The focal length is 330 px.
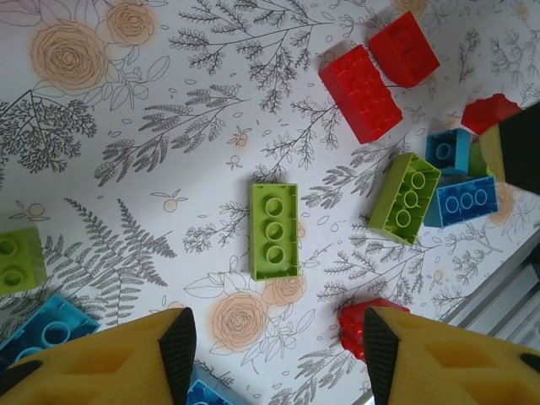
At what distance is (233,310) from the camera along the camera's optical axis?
223 millimetres

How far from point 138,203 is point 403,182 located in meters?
0.190

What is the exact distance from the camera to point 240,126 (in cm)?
22.5

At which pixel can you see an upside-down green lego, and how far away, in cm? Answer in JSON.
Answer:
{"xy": [275, 230], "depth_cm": 22.4}

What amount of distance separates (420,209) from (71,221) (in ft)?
0.780

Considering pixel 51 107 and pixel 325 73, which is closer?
pixel 51 107

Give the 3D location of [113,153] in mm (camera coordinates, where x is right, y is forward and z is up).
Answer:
(-97, 199, 30)

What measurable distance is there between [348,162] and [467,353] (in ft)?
0.641

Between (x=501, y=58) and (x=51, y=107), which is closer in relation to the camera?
(x=51, y=107)

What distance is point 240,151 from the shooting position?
225mm

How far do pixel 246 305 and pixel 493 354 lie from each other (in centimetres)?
17.9

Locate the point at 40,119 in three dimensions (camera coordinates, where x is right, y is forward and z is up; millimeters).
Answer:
(-133, 186, 48)

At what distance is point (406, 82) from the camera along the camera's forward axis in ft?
0.818

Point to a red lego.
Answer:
(358, 321)

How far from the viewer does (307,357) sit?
24.1 centimetres

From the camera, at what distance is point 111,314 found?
0.198m

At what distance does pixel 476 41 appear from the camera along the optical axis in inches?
11.70

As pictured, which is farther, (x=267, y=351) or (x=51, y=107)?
(x=267, y=351)

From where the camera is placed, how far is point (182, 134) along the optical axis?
212mm
